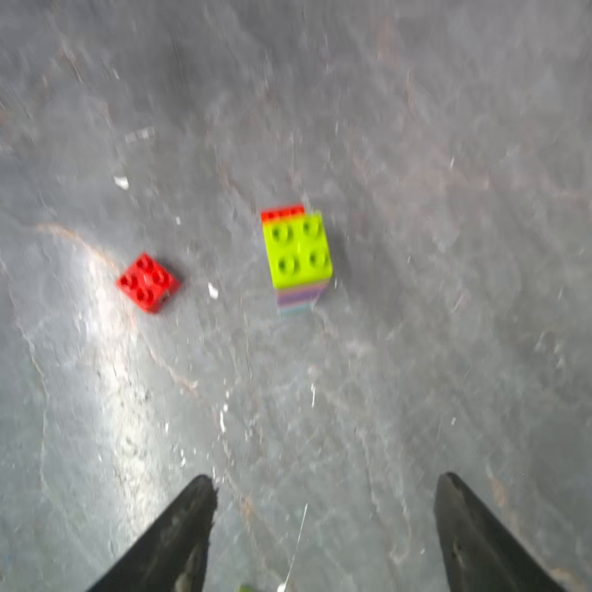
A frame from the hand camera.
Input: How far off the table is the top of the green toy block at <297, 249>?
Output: 11.8 centimetres
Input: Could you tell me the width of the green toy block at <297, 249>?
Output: 3.1 centimetres
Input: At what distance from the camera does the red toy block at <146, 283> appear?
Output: 25.3 centimetres
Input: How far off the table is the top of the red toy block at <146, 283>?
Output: 2.3 centimetres
